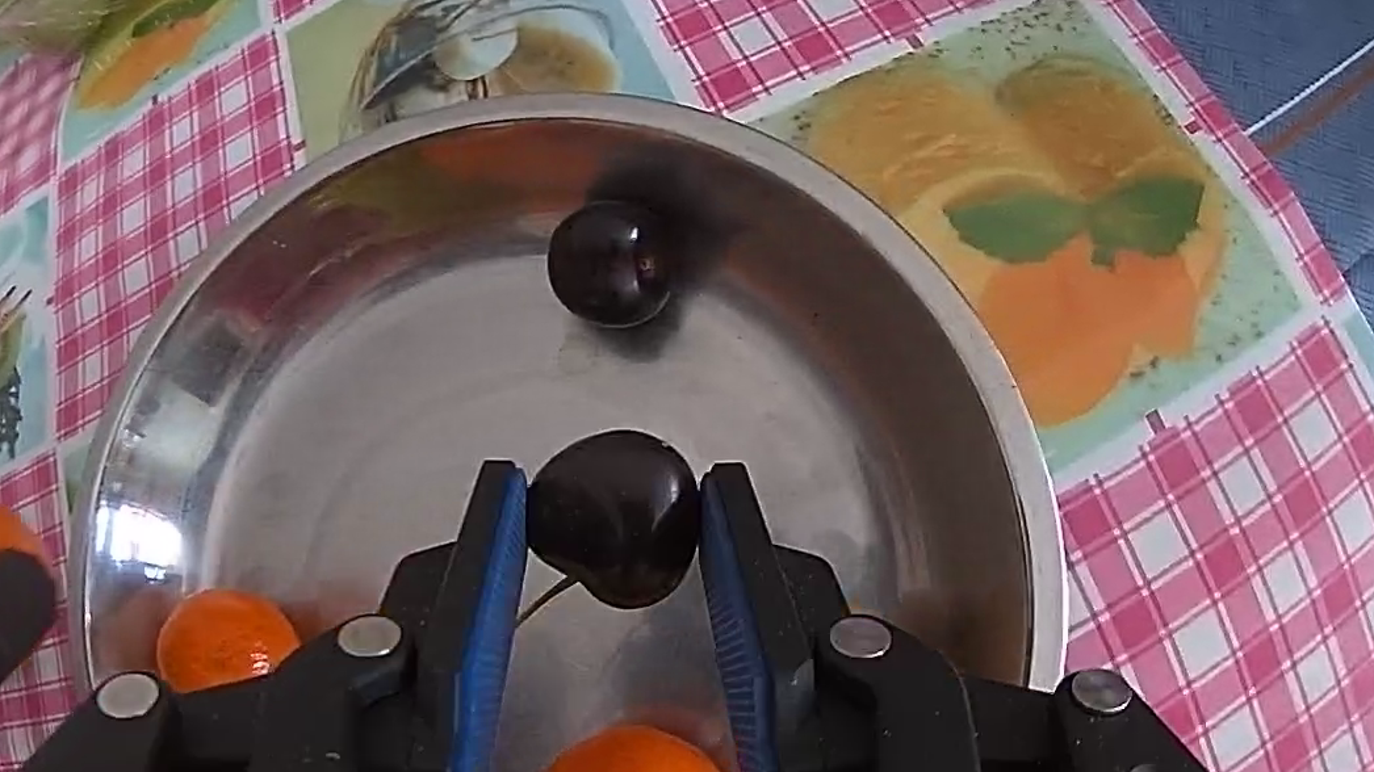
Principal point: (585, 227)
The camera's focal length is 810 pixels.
Hey, could you tell me where the dark plum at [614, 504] sits relative to the gripper camera? Give me x, y, z in cm, with the axes defined as x right, y down, z forward.
0.2, 3.4, 11.5
